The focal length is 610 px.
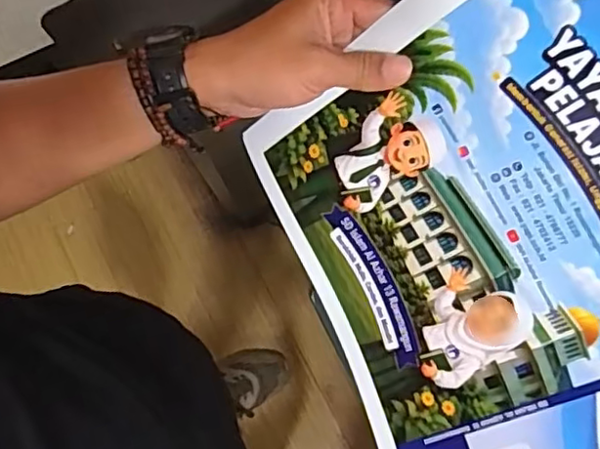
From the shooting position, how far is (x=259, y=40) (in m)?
0.35

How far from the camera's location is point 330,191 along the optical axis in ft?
1.35

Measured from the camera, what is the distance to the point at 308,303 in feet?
4.40

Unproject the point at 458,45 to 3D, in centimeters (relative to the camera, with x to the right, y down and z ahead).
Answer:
(8.9, -10.1, 33.5)

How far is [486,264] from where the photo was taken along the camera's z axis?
14.39 inches

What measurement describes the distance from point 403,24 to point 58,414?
28.2 centimetres

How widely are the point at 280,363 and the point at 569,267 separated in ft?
3.42

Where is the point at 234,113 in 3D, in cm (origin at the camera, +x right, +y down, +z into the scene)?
(-4.1, -7.0, 38.1)

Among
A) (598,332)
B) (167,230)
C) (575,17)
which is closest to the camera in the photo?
(575,17)

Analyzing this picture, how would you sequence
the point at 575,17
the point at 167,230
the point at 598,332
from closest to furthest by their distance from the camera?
1. the point at 575,17
2. the point at 598,332
3. the point at 167,230

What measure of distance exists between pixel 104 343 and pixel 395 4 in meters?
0.30

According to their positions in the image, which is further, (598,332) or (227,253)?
(227,253)

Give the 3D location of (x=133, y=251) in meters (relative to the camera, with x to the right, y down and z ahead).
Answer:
(-0.370, 0.056, 1.387)

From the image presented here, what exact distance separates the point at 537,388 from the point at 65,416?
0.25 meters

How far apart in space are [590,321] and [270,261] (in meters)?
1.07

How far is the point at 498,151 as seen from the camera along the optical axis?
34.5cm

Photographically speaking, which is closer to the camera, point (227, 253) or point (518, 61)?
point (518, 61)

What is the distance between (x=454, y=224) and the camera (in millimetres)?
372

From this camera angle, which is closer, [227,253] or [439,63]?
[439,63]

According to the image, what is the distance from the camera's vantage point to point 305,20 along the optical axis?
0.35 metres

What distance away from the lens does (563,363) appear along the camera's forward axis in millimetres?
345

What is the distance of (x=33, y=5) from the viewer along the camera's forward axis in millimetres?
462

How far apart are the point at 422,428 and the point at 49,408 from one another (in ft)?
0.71
